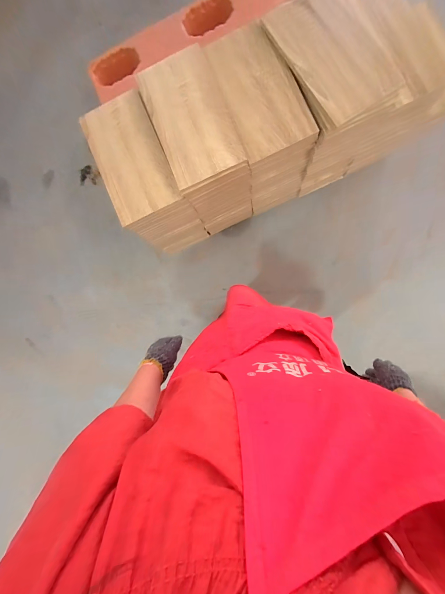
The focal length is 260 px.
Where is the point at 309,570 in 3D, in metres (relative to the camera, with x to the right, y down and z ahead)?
(0.040, 0.125, 0.119)

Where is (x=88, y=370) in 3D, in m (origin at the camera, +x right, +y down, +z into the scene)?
(-0.724, 0.398, 1.402)

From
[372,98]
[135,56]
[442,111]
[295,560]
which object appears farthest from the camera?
[135,56]

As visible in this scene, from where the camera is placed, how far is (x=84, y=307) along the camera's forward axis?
1.372 m

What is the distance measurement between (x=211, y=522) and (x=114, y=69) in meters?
1.588

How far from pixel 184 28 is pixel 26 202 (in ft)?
3.582

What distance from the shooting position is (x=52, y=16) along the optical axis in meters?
1.254

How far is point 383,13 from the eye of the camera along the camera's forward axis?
0.721 meters

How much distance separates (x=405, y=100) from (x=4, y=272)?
5.817 feet

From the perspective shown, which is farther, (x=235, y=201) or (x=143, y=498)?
(x=235, y=201)

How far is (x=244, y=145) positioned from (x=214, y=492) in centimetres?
73.6

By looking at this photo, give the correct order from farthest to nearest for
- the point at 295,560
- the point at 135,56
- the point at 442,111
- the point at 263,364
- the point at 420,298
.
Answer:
the point at 420,298, the point at 135,56, the point at 442,111, the point at 263,364, the point at 295,560

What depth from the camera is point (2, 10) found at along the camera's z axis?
4.299 feet

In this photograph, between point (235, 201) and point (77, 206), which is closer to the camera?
point (235, 201)

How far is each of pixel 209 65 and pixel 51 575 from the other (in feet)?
3.057

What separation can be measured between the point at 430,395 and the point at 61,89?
2.428 m

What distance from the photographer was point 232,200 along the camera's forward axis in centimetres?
86.8

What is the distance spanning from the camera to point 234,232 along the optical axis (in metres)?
1.180

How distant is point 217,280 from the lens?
1219mm

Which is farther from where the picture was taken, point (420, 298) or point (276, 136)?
point (420, 298)

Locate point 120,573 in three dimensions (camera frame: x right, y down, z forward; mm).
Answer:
(-49, 133, 125)

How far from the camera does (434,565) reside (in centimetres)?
12.5

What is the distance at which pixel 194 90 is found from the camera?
2.235 ft
